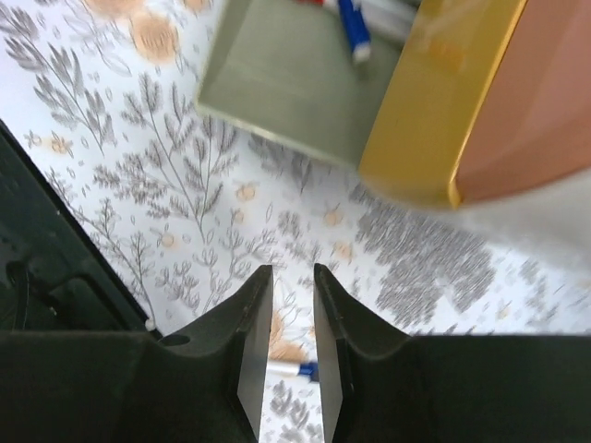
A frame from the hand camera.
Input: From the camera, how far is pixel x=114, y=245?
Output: roughly 26.2 cm
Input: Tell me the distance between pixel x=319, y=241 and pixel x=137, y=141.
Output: roughly 15.1 cm
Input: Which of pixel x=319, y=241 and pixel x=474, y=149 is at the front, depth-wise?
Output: pixel x=474, y=149
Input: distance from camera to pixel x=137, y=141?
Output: roughly 25.1 cm
